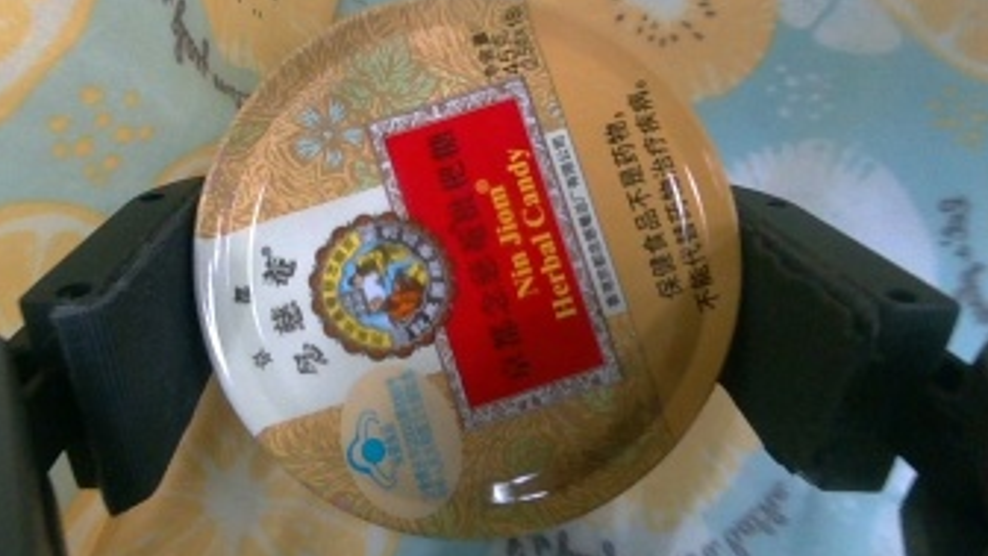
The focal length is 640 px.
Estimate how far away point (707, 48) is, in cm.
12.0
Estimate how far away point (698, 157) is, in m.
0.075
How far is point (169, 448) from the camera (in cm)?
7.9
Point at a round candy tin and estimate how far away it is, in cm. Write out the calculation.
Pixel: (469, 248)
Endpoints: (198, 266), (736, 266)
Span in pixels = 736 - 198 = 538 px
Actual span ~ 6.3 cm
Distance from the camera = focal length * actual span / span in pixels = 640 * 6.3 / 538 = 7.5 cm
